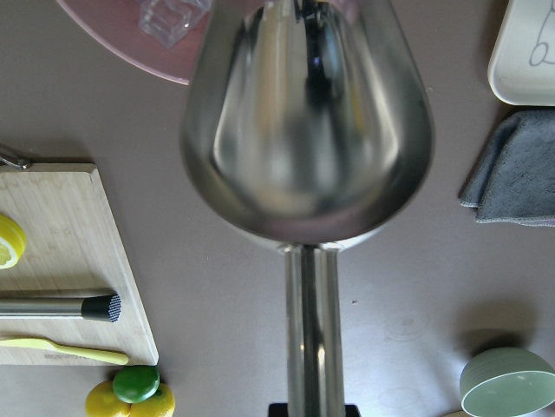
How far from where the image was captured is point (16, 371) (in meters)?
0.612

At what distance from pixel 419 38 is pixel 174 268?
0.346m

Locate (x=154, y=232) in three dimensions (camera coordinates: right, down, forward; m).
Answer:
(-0.135, 0.027, 0.437)

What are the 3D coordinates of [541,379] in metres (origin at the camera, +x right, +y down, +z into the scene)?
(0.364, 0.238, 0.552)

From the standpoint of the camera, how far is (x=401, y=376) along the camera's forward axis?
2.024ft

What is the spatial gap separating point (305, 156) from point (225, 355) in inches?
20.15

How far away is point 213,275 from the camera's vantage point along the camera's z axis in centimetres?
47.9

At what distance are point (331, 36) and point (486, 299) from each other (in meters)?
0.465

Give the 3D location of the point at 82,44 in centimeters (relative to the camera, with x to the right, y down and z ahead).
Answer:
(-15.5, -12.8, 31.6)

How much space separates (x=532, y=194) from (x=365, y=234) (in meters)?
0.346

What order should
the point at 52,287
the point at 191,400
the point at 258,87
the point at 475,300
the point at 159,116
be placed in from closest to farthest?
1. the point at 258,87
2. the point at 159,116
3. the point at 52,287
4. the point at 475,300
5. the point at 191,400

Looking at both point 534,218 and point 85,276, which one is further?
point 85,276

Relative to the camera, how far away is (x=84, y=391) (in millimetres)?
648

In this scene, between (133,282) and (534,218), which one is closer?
(534,218)

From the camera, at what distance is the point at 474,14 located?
302 mm

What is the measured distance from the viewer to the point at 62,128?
361mm

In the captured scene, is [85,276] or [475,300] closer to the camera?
[85,276]

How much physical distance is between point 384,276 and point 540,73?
10.26 inches

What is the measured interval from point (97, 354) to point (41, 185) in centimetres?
27.5

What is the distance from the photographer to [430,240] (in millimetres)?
443

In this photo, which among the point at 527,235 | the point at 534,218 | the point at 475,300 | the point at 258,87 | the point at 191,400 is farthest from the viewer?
the point at 191,400

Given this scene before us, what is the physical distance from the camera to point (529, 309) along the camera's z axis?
517mm

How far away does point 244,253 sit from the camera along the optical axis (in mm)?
456
